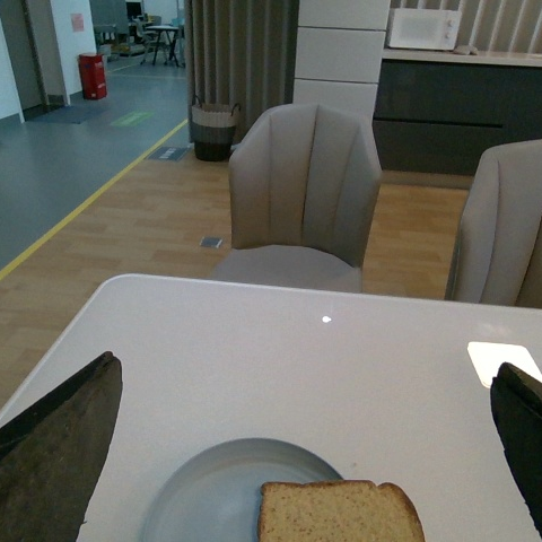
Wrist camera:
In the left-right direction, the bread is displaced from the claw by 64 mm right.
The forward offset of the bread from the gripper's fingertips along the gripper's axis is 161 mm.
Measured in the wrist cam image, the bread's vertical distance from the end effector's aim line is 306 mm down.
